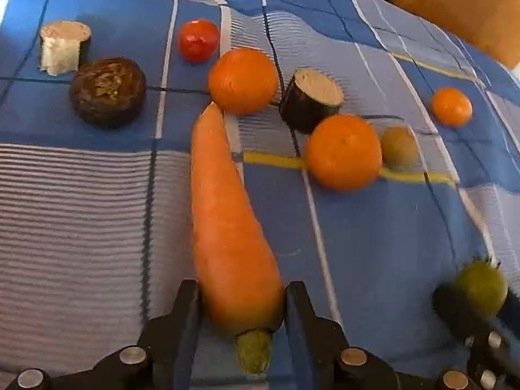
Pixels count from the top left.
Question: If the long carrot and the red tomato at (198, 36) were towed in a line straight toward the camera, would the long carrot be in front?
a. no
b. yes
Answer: b.

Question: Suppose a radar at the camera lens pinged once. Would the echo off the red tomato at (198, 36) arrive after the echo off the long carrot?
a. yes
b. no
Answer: a.

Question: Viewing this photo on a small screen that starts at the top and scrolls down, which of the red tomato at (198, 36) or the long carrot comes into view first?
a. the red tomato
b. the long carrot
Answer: a.

